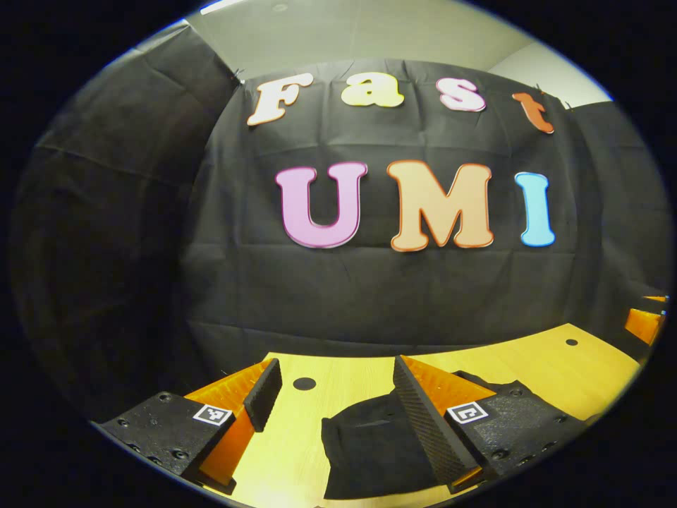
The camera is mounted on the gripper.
[request] Figure out whether the spot at pixel [466, 212] or the spot at pixel [328, 190] is nearer the camera.
[reply] The spot at pixel [466, 212].
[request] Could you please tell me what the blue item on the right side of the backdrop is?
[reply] A letter I
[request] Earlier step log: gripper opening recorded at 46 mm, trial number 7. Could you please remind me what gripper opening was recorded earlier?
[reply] 46 mm
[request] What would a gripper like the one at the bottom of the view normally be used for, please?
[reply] Grasping and holding objects
[request] Say the depth of the yellow wooden table at pixel [345, 384]. Report lengths in centimeters.
[reply] ~42.2cm.
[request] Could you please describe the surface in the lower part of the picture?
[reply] It is a light yellow, wood-look tabletop.
[request] How far from the camera would you say the spot at pixel [183, 238] is? Report lengths in centimeters.
[reply] ~69.5cm.
